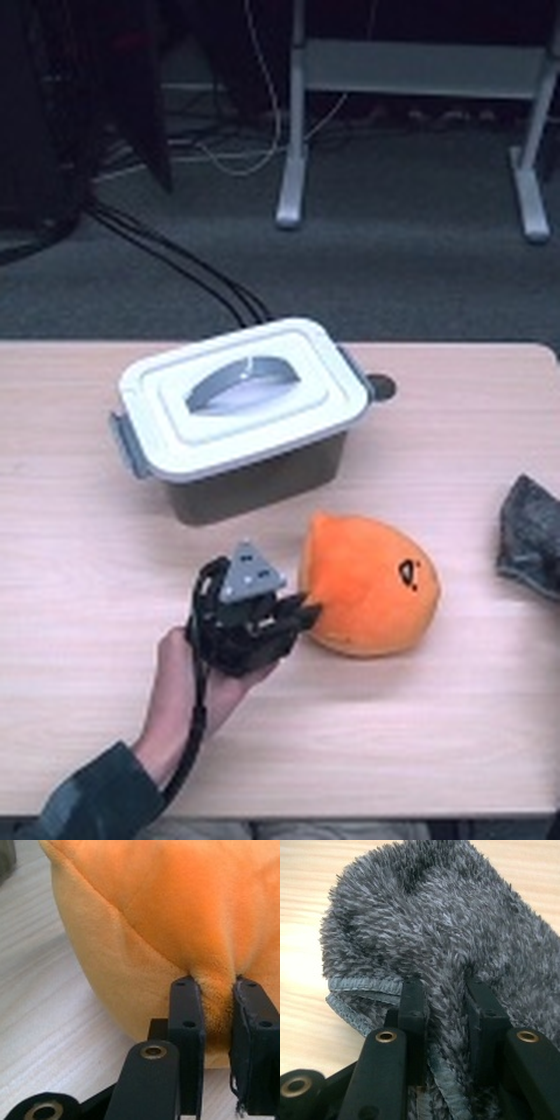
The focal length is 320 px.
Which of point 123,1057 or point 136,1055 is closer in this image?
point 136,1055

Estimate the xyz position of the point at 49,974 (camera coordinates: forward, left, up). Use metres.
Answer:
(0.201, 0.053, 0.003)

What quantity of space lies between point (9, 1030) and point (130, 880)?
0.379 ft

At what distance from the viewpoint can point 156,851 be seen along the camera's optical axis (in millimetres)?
105

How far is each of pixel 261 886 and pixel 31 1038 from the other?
0.136 metres

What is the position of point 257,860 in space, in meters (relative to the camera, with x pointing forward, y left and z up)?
(0.106, -0.040, 0.041)

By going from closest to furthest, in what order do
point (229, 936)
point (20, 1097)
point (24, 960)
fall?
point (229, 936), point (20, 1097), point (24, 960)

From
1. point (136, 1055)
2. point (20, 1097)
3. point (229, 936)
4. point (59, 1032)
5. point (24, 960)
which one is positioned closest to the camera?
point (136, 1055)

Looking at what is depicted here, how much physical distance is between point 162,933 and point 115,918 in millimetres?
18

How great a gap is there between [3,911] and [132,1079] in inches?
8.01

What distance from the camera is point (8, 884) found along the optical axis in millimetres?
250

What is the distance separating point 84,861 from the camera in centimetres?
11.0

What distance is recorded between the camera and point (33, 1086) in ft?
0.525

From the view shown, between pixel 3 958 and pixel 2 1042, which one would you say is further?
pixel 3 958

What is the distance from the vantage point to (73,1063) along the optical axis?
167 mm

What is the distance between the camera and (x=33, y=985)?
0.196m

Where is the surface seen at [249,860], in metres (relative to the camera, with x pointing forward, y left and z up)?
(0.107, -0.038, 0.042)

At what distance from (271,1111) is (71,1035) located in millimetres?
122

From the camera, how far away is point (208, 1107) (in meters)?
0.153

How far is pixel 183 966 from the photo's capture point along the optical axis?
104mm

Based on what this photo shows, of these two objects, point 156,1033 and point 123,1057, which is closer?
point 156,1033

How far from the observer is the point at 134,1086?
61 millimetres

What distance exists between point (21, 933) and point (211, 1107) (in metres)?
0.160
